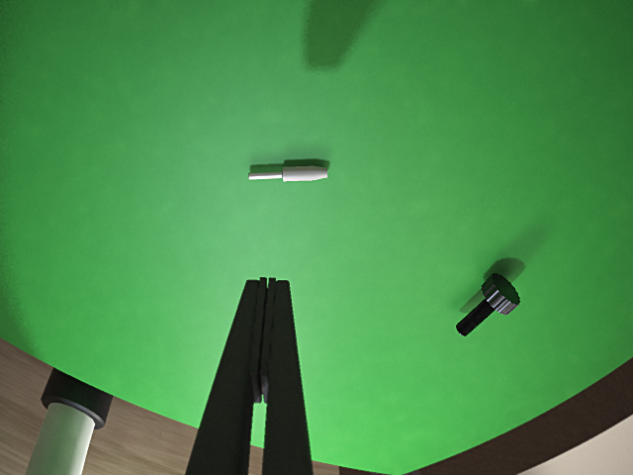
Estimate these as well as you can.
Input: does the plug at (292, 173) sit further than 10 centimeters away from the lens
Output: yes
Input: Now find how far the bolt at (496, 299) is from point (508, 249).
Output: It comes to 3.5 centimeters.
Input: How far into the scene is the bolt at (496, 299), counting from the camera?
Output: 23.2 centimeters from the camera.
Input: How far is point (7, 293) from the plug at (292, 173)?
Output: Around 28.0 centimeters, point to point.
Input: What distance separates point (586, 43) from point (396, 368)?
Output: Just about 28.8 centimeters.
Input: Need depth of point (396, 368) from the camera.
Output: It's roughly 32.2 centimeters from the lens.
